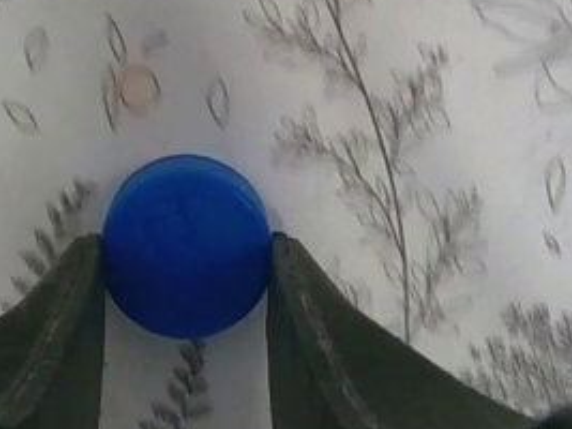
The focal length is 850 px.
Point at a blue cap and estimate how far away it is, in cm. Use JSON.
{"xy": [185, 234], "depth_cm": 14.2}
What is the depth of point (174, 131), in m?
0.150
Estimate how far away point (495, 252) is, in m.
0.153
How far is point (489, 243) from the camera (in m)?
0.153
